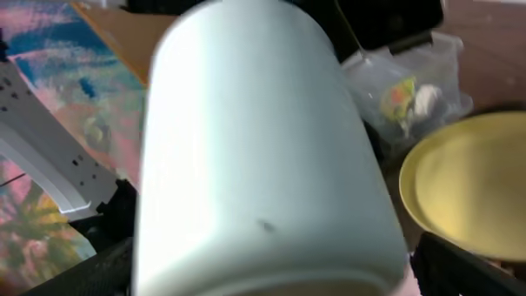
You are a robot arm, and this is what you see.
On which side, left or right, of the fingers is the yellow plate located at 478,174?
A: right B: left
A
Robot, how far forward along the tool axis is the yellow plate located at 478,174 from your fingertips?
A: 6.7 centimeters B: 11.8 centimeters C: 20.7 centimeters
C
